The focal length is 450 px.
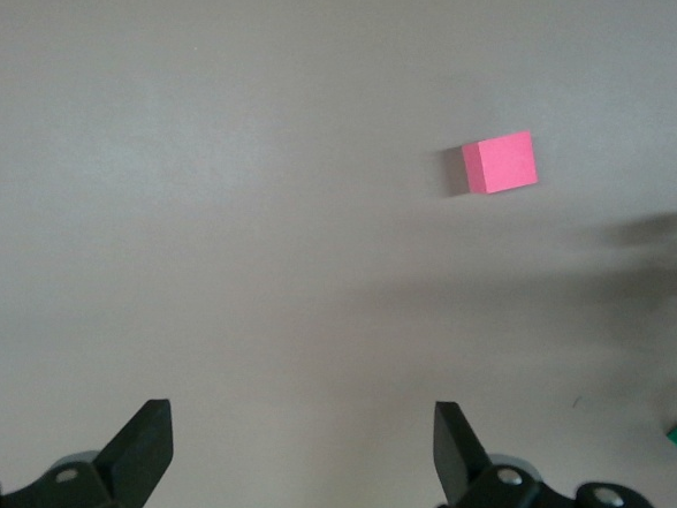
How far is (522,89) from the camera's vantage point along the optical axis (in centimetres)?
55.2

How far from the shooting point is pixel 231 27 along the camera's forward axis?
1.742 ft

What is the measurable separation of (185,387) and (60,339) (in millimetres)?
179

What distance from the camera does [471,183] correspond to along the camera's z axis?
1.830 feet

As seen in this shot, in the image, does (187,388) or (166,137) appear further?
(187,388)

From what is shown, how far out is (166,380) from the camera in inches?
23.60

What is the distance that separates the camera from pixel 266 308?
0.587 meters

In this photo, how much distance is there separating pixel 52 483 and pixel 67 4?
60.3 centimetres

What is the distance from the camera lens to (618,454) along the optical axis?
2.083ft

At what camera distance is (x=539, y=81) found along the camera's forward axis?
0.551m

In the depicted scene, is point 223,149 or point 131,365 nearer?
point 223,149

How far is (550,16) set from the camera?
1.770 ft

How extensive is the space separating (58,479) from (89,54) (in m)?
0.571

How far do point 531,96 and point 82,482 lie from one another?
1.955ft

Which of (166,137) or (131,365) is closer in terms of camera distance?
(166,137)

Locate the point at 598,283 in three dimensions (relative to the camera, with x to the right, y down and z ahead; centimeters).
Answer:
(34.5, 4.0, 59.4)

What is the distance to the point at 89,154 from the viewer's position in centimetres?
54.9

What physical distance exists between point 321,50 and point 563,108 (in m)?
0.307

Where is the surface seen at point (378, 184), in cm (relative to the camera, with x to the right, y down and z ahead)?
(5.0, -8.7, 56.6)

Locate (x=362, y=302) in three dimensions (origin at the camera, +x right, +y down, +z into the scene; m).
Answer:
(0.031, 0.064, 0.590)

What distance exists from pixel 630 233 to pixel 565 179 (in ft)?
0.376
